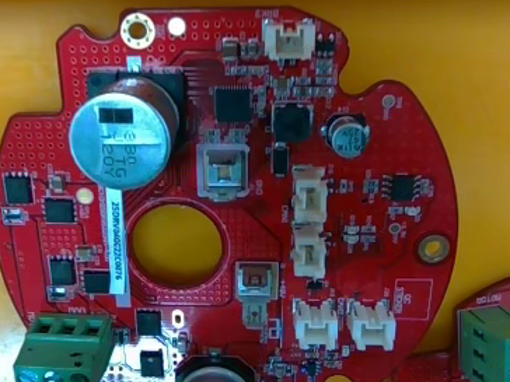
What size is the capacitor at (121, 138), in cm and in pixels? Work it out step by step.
Real size ≈ 2.0 cm
Opposite edges: (79, 167), (174, 104)
Size in the image = √((174 − 79)² + (167 − 104)²) = 114 px
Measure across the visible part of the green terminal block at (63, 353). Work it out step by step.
Real size ≈ 1.8 cm
Opposite edges: (19, 353), (110, 355)
Size in the image = √((110 − 19)² + (355 − 353)²) = 91 px
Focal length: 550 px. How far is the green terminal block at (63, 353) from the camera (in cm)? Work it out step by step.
Depth = focal length × real size / size in the image = 550 × 1.8 / 91 = 10.9 cm
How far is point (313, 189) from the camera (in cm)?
10.3
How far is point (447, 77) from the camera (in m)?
0.111
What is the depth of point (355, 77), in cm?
10.9
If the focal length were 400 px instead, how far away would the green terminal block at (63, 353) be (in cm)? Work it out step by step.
Depth = focal length × real size / size in the image = 400 × 1.8 / 91 = 7.9 cm
